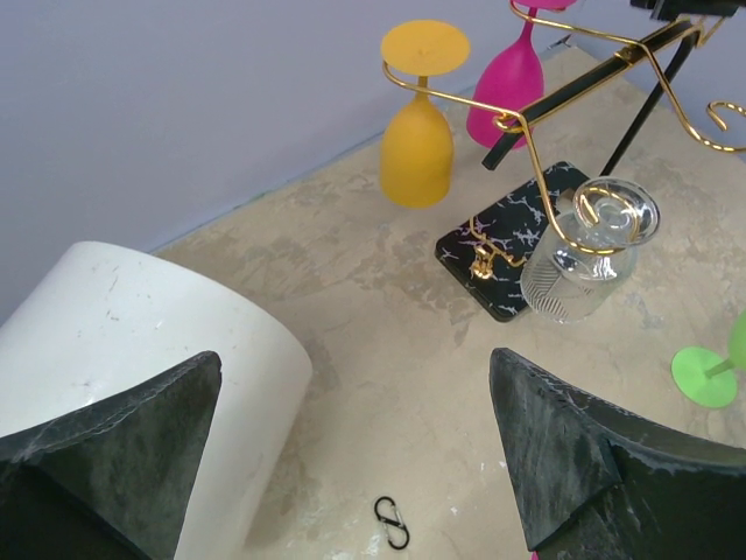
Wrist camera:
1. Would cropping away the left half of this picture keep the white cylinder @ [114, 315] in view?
No.
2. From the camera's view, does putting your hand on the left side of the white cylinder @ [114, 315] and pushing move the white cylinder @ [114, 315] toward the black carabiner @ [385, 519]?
Yes.
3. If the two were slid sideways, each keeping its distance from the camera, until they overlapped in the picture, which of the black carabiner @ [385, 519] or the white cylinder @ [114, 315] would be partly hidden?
The black carabiner.
